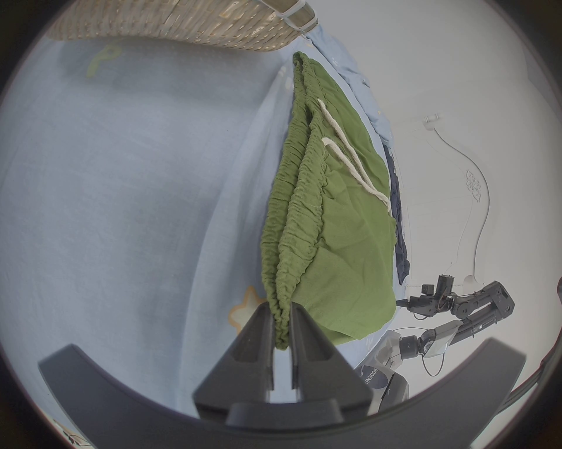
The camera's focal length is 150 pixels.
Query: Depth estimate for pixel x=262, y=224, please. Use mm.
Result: Pixel x=262, y=224 sits about 100 millimetres away.
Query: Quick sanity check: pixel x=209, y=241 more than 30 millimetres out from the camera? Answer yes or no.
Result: yes
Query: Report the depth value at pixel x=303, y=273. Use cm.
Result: Somewhere near 9.9 centimetres.
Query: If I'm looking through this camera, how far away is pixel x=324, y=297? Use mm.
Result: It's 109 millimetres away.
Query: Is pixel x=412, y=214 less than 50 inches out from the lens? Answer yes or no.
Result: yes
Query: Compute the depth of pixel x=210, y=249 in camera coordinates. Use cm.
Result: 7.5 centimetres.
